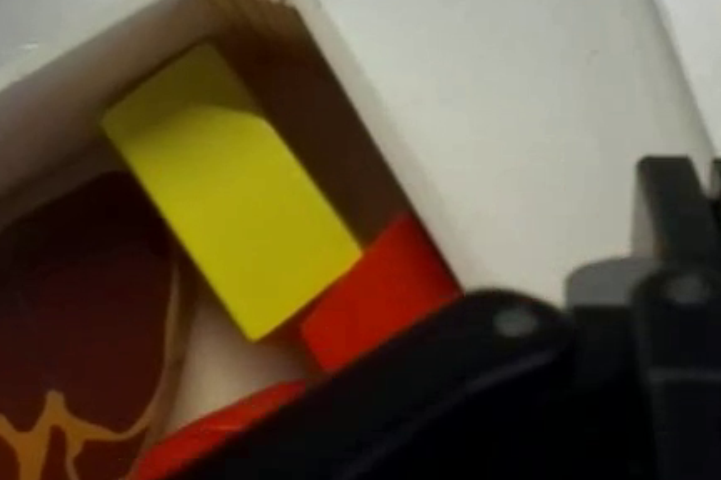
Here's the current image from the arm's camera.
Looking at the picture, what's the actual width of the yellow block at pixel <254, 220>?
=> roughly 3.0 centimetres
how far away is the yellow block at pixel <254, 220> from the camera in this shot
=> I'd estimate 25.6 centimetres.
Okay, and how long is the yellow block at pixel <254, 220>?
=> It measures roughly 5.9 centimetres.
